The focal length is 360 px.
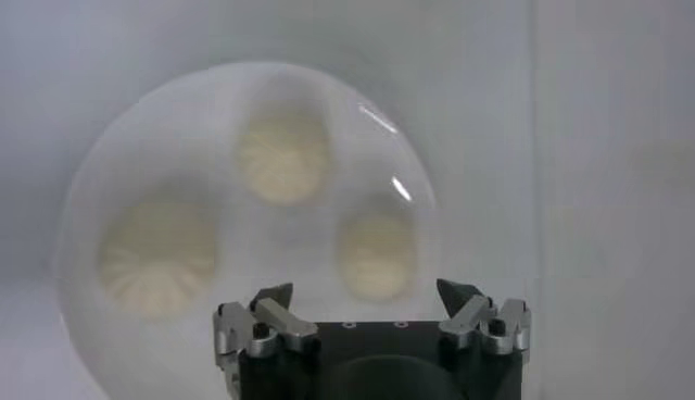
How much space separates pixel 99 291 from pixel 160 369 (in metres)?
0.076

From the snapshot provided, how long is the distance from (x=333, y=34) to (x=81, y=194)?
256 mm

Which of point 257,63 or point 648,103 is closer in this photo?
point 257,63

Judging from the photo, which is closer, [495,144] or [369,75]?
[369,75]

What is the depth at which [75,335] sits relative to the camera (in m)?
0.255

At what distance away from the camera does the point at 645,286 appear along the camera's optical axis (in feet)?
1.638

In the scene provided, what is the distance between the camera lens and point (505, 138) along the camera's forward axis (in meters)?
0.425

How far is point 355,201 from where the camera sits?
347 millimetres

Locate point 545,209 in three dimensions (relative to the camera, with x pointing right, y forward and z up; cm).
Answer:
(24.3, 44.3, -0.3)

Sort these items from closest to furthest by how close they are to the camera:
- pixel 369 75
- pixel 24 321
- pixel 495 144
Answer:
1. pixel 24 321
2. pixel 369 75
3. pixel 495 144

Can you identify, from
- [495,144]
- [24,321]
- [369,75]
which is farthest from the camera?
[495,144]

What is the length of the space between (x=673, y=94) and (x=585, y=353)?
0.425m

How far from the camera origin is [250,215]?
12.16 inches

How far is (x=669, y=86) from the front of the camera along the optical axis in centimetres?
54.6

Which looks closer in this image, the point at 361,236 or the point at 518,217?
the point at 361,236

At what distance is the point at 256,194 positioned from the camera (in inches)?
12.26

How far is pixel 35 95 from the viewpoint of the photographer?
25.8 centimetres

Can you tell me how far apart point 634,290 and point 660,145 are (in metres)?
0.225

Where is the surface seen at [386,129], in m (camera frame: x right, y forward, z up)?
(0.035, 0.347, 0.074)

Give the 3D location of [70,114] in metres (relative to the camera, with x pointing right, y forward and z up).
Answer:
(-0.211, 0.266, 0.069)

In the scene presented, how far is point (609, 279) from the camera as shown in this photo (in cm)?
47.7

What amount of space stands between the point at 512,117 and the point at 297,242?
30.0cm

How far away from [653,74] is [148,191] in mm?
690
